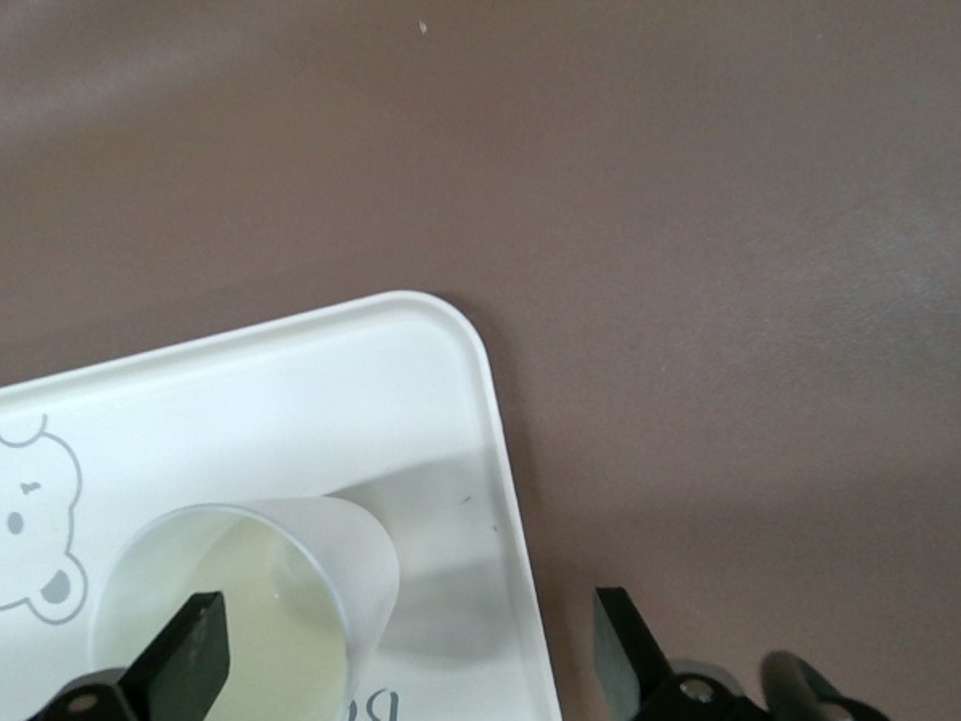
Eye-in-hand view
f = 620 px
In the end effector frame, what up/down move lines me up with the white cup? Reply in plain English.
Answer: In the eye-in-hand camera, the up/down gap between the gripper's aim and the white cup is 41 mm down.
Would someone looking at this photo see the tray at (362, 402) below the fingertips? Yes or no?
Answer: No.
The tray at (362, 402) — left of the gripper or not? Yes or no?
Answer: yes
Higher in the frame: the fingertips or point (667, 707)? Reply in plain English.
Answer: In the frame, the fingertips appear higher than point (667, 707).
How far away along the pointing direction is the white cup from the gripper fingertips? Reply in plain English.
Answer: The forward distance from the fingertips along the tool axis to the white cup is 69 mm.
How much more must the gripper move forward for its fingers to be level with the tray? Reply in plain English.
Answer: In the gripper's forward direction, the gap from the tips to the tray measures 85 mm.
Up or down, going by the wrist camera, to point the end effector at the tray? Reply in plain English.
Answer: To point straight at the tray, the robot's hand shifts in its camera picture up.
